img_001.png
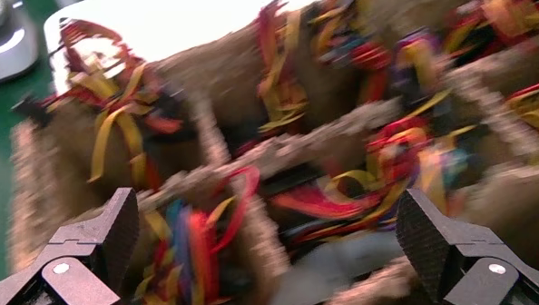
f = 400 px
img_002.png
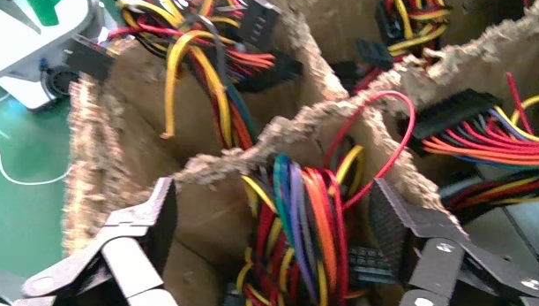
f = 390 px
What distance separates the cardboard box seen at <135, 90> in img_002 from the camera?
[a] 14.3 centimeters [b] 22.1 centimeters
b
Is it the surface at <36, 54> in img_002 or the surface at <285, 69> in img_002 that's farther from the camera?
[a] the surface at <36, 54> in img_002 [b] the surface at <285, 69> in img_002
a
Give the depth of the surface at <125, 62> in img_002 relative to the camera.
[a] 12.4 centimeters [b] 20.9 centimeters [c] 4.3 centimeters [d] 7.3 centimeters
b
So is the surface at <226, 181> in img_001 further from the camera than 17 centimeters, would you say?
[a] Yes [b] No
a
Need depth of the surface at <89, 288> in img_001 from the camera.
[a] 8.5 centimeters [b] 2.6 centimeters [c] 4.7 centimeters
a
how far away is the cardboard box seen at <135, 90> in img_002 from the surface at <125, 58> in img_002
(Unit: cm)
2.0 centimeters
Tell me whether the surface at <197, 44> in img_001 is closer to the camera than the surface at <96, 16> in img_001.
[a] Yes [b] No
a
